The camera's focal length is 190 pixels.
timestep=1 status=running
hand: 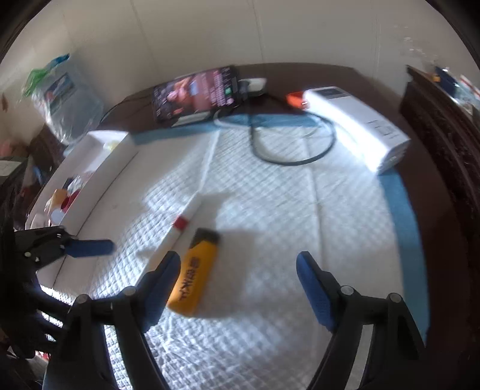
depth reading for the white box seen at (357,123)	0.159 metres
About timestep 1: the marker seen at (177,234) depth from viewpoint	0.170 metres
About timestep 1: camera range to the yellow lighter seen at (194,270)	0.135 metres
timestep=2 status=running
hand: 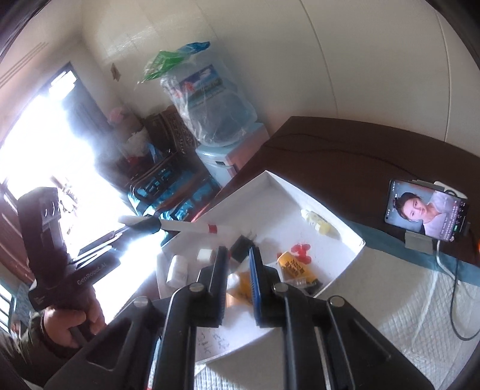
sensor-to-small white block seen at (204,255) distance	0.317 metres
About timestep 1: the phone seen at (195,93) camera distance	0.260 metres
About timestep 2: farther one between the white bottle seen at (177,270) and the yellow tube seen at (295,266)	the white bottle
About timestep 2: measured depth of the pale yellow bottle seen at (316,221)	0.278 metres
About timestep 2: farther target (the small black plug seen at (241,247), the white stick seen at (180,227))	the small black plug
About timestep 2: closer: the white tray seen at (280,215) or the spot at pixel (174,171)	the white tray seen at (280,215)
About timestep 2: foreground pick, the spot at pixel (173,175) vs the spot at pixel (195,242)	the spot at pixel (195,242)
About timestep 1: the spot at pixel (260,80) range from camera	0.307 metres
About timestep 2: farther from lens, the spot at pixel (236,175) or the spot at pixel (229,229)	the spot at pixel (236,175)
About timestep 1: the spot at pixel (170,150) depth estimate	0.254 metres
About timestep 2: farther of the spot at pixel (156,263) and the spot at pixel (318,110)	the spot at pixel (318,110)
